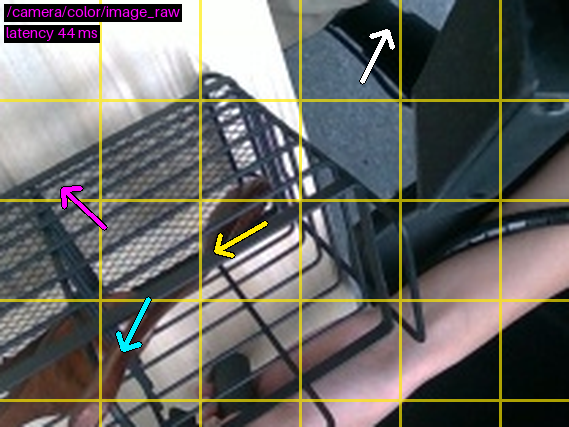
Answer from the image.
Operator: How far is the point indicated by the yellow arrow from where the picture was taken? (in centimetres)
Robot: roughly 17.4 centimeters
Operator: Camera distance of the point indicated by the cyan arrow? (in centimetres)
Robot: roughly 14.9 centimeters
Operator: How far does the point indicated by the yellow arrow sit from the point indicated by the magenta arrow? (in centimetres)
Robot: roughly 13.3 centimeters
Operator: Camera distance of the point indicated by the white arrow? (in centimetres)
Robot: roughly 57.7 centimeters
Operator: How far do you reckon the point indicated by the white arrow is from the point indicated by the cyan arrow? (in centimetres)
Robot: roughly 49.7 centimeters
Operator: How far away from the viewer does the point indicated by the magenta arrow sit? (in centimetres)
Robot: roughly 27.5 centimeters
